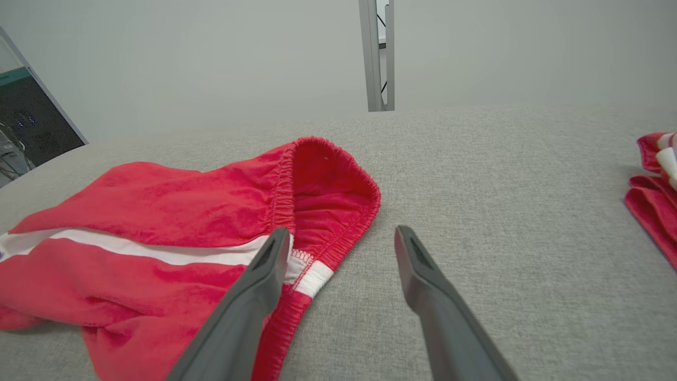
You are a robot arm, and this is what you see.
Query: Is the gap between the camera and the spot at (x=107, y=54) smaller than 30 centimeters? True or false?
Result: false
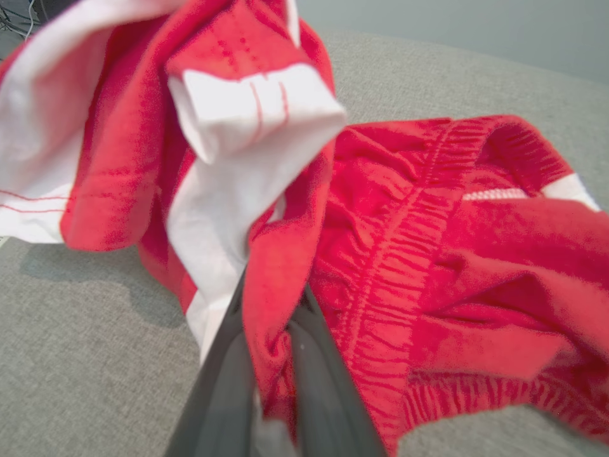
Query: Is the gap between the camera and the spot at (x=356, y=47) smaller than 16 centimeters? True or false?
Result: false
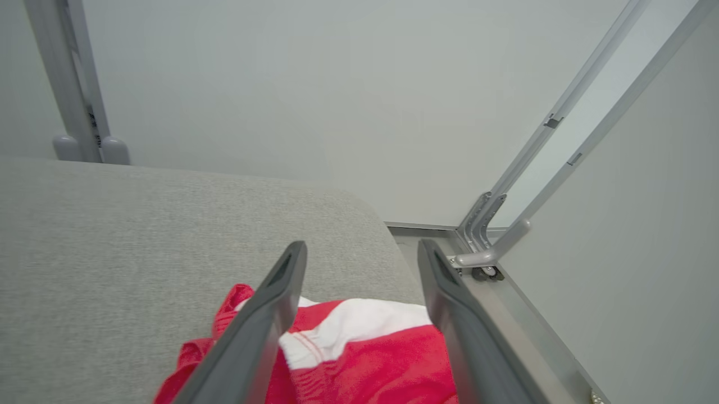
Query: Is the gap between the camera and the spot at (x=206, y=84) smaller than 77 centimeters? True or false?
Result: true
